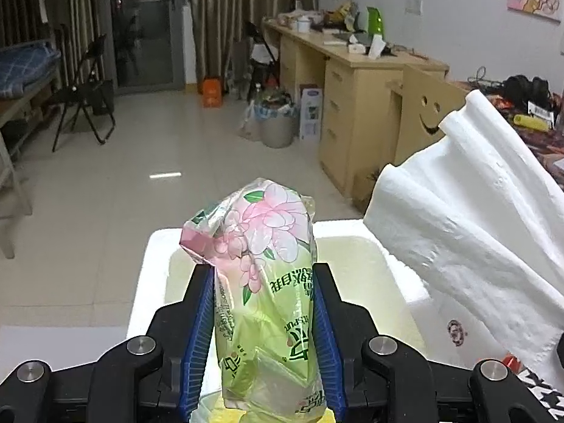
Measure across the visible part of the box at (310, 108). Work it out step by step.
Real size ~ 37.4 cm
Opposite edges: (309, 140), (312, 87)
Apparent size = sqrt((312 - 309)**2 + (140 - 87)**2) = 53 px
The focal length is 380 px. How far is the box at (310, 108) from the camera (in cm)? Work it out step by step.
Depth = focal length * real size / apparent size = 380 * 37.4 / 53 = 268.2 cm
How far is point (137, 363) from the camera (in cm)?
7.2
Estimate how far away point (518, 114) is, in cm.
101.6
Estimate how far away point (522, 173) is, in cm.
10.0
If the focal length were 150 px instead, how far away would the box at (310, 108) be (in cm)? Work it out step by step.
Depth = focal length * real size / apparent size = 150 * 37.4 / 53 = 105.8 cm
